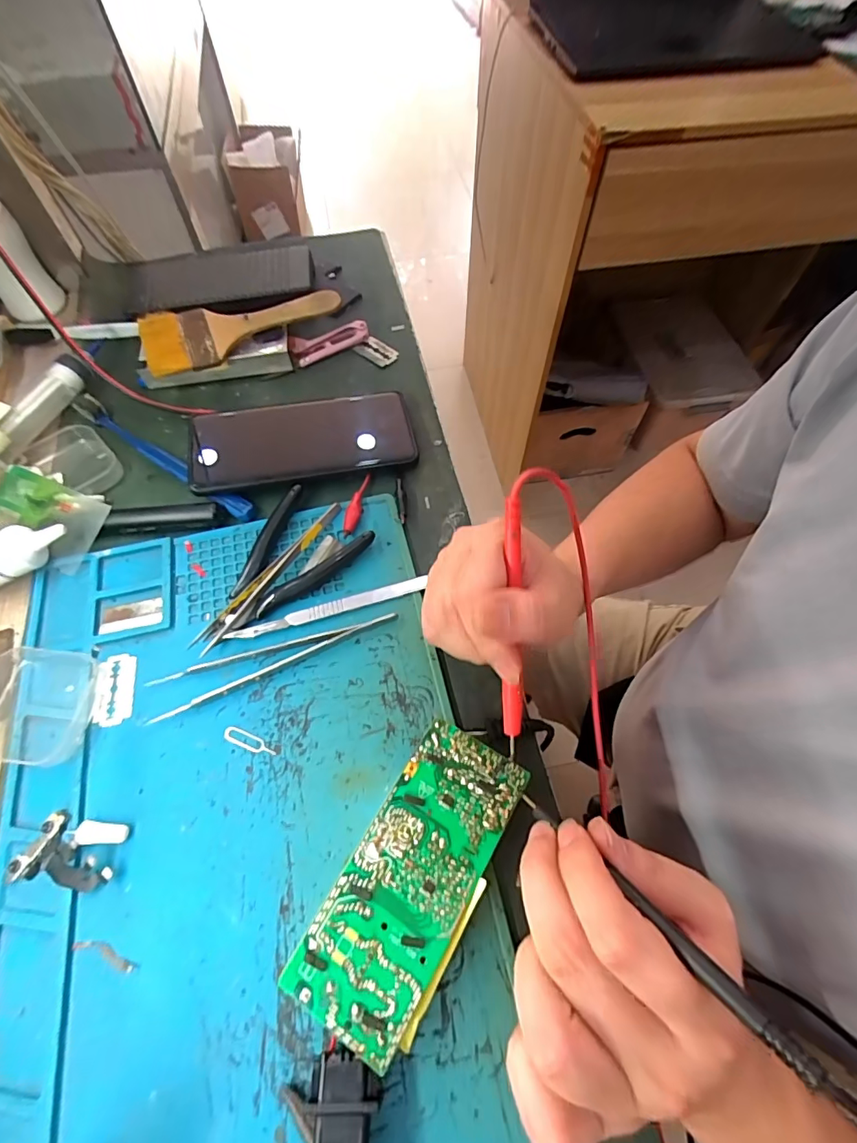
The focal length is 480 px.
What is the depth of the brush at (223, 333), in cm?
40.3
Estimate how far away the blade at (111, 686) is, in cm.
29.2
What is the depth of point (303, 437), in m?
0.358
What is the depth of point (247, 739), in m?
0.274
